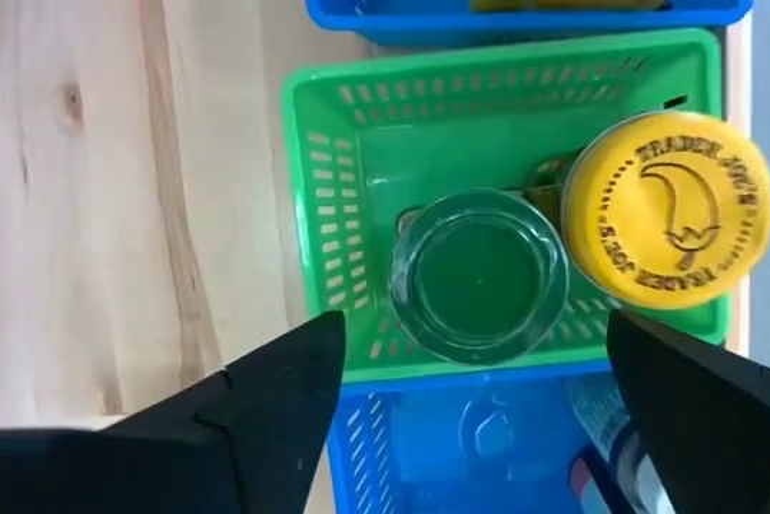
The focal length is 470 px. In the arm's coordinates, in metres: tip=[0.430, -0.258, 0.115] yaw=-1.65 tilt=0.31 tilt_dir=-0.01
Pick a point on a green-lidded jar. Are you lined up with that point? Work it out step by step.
Green-lidded jar: pixel (477, 275)
Where the gripper would land: (487, 328)
Error right in the image: about -0.003 m
Error up in the image: about 0.013 m
Image right, in the arm's axes = (cos(yaw), sin(yaw)) = (cos(-1.65), sin(-1.65)) = (-0.079, -0.997)
Image up, in the arm's axes = (-sin(yaw), cos(yaw)) = (0.997, -0.079)
Move = error right * image right + error up * image up = -0.003 * (-0.079, -0.997) + 0.013 * (0.997, -0.079) = (0.013, 0.002) m
Target = tip + move = (0.430, -0.258) + (0.013, 0.002) = (0.443, -0.256) m
Length of the move = sqrt(0.013^2 + 0.002^2) = 0.013 m
Lined up (within 0.02 m)? 0.013 < 0.02, so yes
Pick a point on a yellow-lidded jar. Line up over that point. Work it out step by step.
Yellow-lidded jar: pixel (670, 211)
Where the gripper would land: (487, 328)
Error right in the image: about 0.044 m
Error up in the image: about 0.029 m
Image right, in the arm's axes = (cos(yaw), sin(yaw)) = (cos(-1.65), sin(-1.65)) = (-0.079, -0.997)
Image up, in the arm's axes = (-sin(yaw), cos(yaw)) = (0.997, -0.079)
Move = error right * image right + error up * image up = 0.044 * (-0.079, -0.997) + 0.029 * (0.997, -0.079) = (0.025, -0.046) m
Target = tip + move = (0.430, -0.258) + (0.025, -0.046) = (0.455, -0.304) m
Length of the move = sqrt(0.025^2 + (-0.046)^2) = 0.052 m
Lined up before the move (within 0.02 m)? 0.052 >= 0.02, so no
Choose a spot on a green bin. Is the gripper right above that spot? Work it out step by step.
Green bin: pixel (321, 171)
Where the gripper would land: (487, 328)
Error right in the image: about -0.059 m
Error up in the image: about 0.046 m
Image right, in the arm's axes = (cos(yaw), sin(yaw)) = (cos(-1.65), sin(-1.65)) = (-0.079, -0.997)
Image up, in the arm's axes = (-sin(yaw), cos(yaw)) = (0.997, -0.079)
Move = error right * image right + error up * image up = -0.059 * (-0.079, -0.997) + 0.046 * (0.997, -0.079) = (0.051, 0.055) m
Target = tip + move = (0.430, -0.258) + (0.051, 0.055) = (0.481, -0.203) m
Length of the move = sqrt(0.051^2 + 0.055^2) = 0.075 m
Lined up (within 0.02 m)? 0.075 >= 0.02, so no
